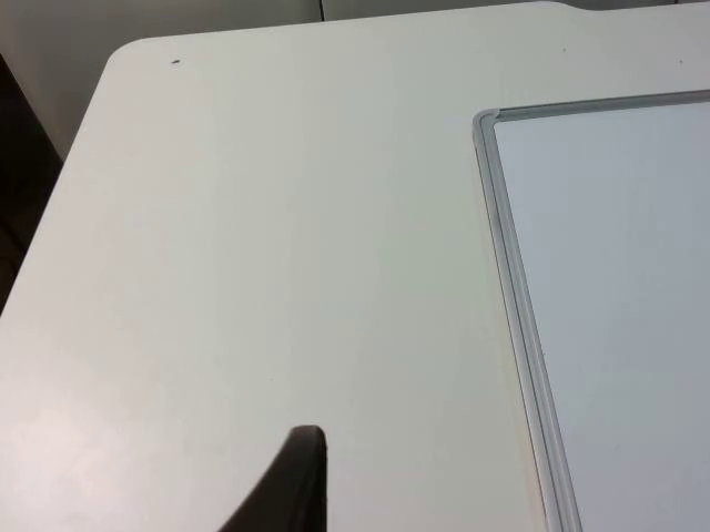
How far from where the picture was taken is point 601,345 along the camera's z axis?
1.446 feet

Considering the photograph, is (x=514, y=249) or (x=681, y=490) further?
(x=514, y=249)

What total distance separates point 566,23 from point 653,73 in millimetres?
116

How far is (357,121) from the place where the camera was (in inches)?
24.65

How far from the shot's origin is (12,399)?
0.460 metres

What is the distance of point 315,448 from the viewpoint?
0.103 metres

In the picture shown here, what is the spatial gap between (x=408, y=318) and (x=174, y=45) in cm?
45.5

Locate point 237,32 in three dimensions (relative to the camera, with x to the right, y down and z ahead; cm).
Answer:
(-13.3, -27.0, 75.1)

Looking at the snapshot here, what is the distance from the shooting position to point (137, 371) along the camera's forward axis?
466 millimetres

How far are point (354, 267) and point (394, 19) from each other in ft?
1.174

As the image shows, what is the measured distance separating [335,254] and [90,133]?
29.7 cm

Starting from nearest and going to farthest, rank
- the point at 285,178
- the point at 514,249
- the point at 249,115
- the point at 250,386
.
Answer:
1. the point at 250,386
2. the point at 514,249
3. the point at 285,178
4. the point at 249,115

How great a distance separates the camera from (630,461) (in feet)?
1.281

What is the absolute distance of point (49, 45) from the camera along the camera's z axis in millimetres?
848

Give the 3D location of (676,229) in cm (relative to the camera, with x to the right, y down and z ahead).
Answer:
(22.9, -3.5, 49.6)

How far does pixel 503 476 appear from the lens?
39.5 centimetres

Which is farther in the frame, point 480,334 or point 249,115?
point 249,115

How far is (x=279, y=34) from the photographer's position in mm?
739

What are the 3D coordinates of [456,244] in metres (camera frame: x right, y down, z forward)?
(0.074, -0.026, 0.514)

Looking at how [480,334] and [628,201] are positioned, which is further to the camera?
[628,201]

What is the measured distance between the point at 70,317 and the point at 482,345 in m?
0.299

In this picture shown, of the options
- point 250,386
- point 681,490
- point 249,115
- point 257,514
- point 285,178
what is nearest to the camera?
point 257,514
